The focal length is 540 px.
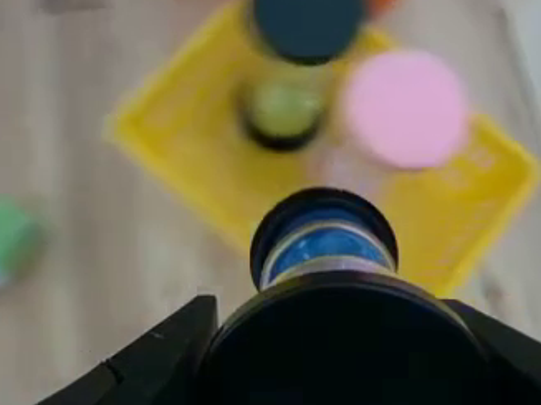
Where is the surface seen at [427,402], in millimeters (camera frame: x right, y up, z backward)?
(22, -27, -72)

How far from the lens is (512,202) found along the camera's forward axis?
0.229 m

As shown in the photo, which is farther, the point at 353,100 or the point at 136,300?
the point at 136,300

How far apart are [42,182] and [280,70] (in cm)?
14.2

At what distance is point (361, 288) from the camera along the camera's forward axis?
71 millimetres

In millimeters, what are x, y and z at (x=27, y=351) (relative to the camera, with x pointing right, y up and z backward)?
(-116, -71, -253)

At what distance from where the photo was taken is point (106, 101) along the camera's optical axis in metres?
0.287

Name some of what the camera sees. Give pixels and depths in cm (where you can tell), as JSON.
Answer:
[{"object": "blue band", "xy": [323, 243]}, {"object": "pink-capped cylinder", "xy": [404, 108], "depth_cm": 18.6}, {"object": "black-capped cylinder", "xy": [306, 4], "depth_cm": 19.4}]

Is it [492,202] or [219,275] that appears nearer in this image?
[492,202]

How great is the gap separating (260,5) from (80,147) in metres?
0.135

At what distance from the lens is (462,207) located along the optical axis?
267 millimetres

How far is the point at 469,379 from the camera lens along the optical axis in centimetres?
7.2

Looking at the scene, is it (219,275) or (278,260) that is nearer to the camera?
(278,260)

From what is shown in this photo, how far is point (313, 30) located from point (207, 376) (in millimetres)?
147

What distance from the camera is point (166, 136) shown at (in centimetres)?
25.5

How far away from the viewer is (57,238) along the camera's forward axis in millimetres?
267

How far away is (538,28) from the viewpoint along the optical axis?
0.317 metres

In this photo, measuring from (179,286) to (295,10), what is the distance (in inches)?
5.58
